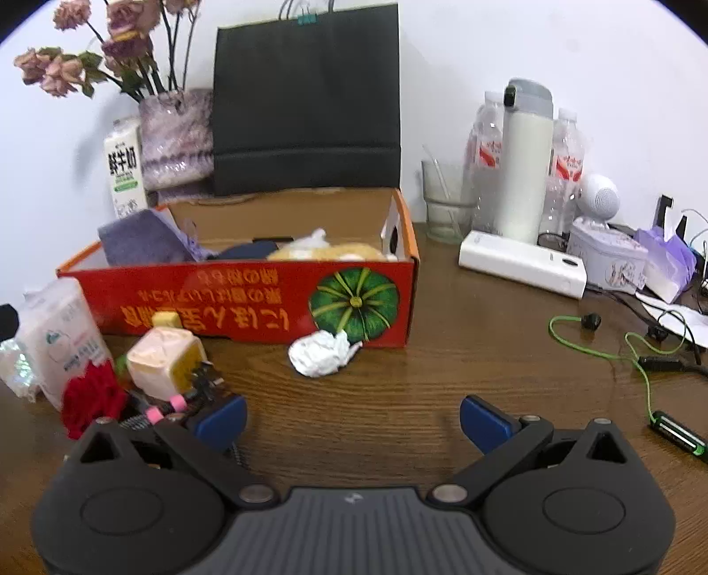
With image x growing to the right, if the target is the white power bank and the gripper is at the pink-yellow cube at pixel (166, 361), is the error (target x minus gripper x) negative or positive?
positive
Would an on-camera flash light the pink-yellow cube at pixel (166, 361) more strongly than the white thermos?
yes
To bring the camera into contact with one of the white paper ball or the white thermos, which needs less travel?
the white paper ball
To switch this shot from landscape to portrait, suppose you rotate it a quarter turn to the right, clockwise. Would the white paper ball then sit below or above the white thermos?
above
